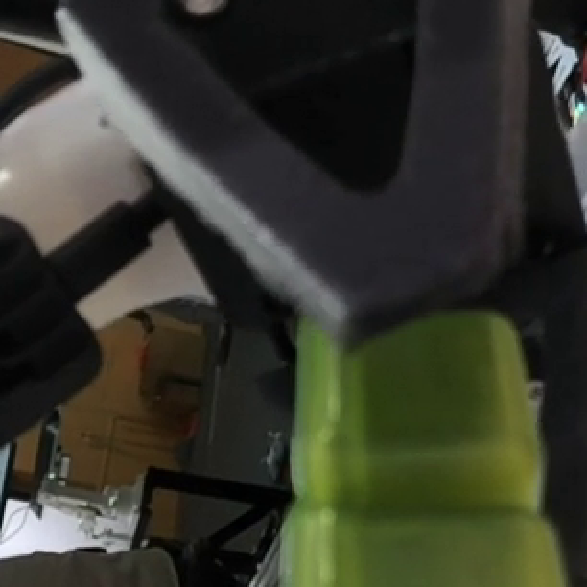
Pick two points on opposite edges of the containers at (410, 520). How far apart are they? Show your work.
Physical size: about 2.4 cm
Endpoints: (286, 520), (547, 520)
Size in pixels = 547 - 286 = 261 px
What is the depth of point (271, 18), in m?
0.127
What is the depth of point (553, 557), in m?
0.084
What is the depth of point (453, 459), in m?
0.088
